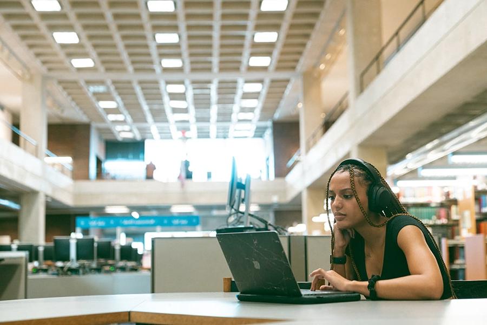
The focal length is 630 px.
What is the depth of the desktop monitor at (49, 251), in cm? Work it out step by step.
Opposite edges: (49, 242), (49, 260)
Actual span: about 36.5 cm
Span in the image = 260 - 242 = 18 px
Distance = focal length * actual span / span in the image = 630 * 36.5 / 18 = 1277.5 cm
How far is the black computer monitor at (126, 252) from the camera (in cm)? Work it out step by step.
Opposite edges: (126, 244), (126, 260)
Actual span: about 33.6 cm
Span in the image = 260 - 244 = 16 px
Distance = focal length * actual span / span in the image = 630 * 33.6 / 16 = 1323.0 cm
